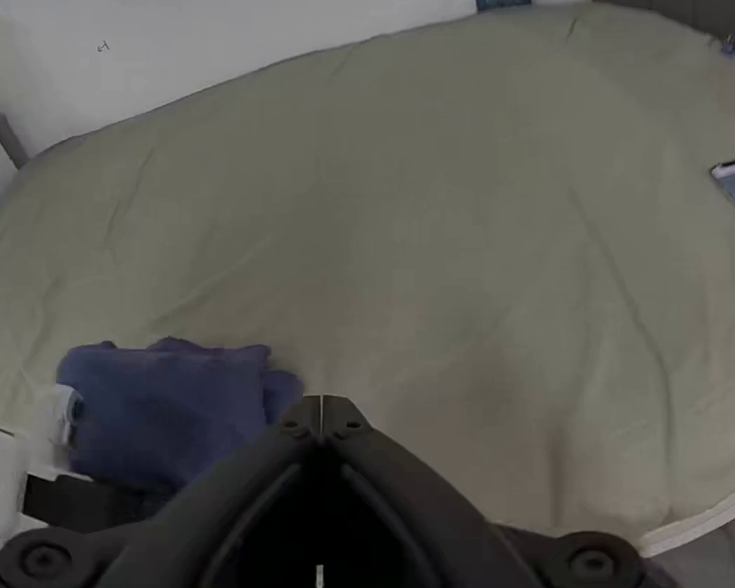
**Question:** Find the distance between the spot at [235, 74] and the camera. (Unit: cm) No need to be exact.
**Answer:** Approximately 106 centimetres

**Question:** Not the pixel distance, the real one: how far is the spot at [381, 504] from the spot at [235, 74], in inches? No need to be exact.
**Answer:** Approximately 51 inches

